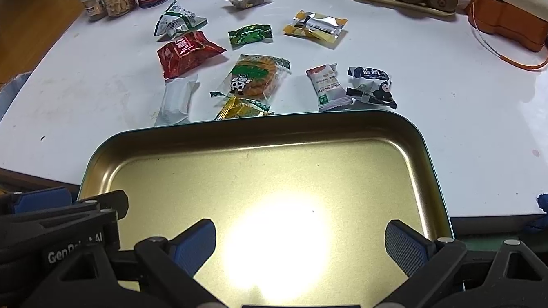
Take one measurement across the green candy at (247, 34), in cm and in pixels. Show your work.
Real size ~ 5.8 cm
Endpoints: (229, 39), (271, 30)
Apparent size = sqrt((271 - 229)**2 + (39 - 30)**2) = 43 px
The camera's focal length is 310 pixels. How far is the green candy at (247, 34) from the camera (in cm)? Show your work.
Distance from the camera = focal length * real size / apparent size = 310 * 5.8 / 43 = 41.8 cm
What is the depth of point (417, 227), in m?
0.235
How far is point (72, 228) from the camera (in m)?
0.090
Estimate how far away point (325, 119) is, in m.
0.270
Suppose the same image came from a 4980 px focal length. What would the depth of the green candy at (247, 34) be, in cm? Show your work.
Distance from the camera = focal length * real size / apparent size = 4980 * 5.8 / 43 = 671.7 cm
